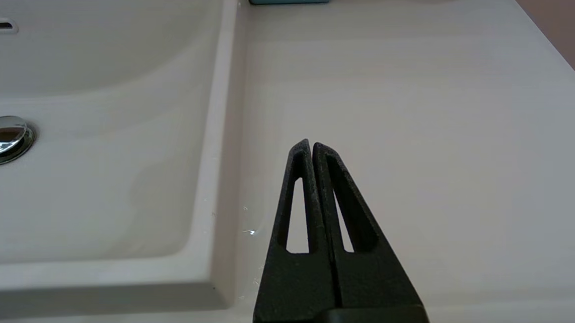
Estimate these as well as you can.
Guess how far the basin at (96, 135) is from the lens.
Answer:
around 38.7 cm
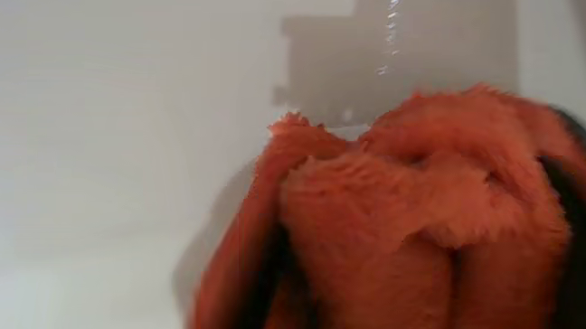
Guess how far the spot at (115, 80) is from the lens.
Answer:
around 20.1 cm
